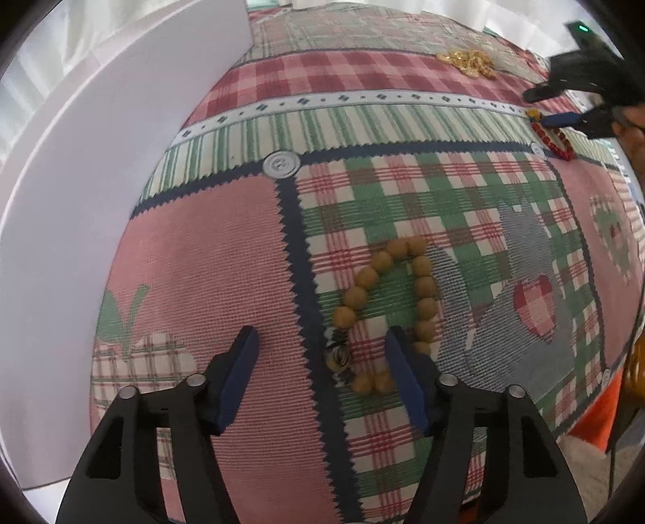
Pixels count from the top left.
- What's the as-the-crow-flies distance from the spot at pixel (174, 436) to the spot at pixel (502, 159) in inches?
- roughly 9.8 inches
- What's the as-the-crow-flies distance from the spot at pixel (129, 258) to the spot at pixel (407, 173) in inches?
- roughly 7.5 inches
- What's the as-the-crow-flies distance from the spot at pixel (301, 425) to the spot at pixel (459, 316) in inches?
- roughly 3.9 inches
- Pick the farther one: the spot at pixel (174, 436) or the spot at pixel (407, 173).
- the spot at pixel (407, 173)
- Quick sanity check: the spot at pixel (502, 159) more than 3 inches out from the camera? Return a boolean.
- true
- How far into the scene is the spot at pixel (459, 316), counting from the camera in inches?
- roughly 4.6 inches
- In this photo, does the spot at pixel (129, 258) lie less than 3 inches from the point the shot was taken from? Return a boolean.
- false
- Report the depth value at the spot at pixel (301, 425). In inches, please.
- roughly 4.0 inches
